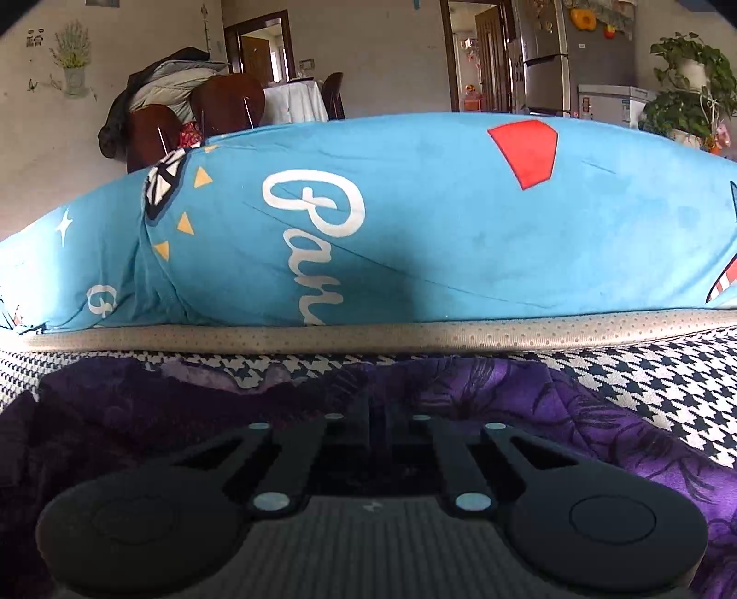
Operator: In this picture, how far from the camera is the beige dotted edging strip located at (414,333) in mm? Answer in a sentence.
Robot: The depth is 263mm.
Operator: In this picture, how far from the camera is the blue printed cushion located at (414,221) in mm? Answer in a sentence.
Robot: The depth is 249mm.
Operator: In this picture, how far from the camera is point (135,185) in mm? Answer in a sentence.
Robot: The depth is 272mm.
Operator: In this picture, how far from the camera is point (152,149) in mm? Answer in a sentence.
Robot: The depth is 1202mm.
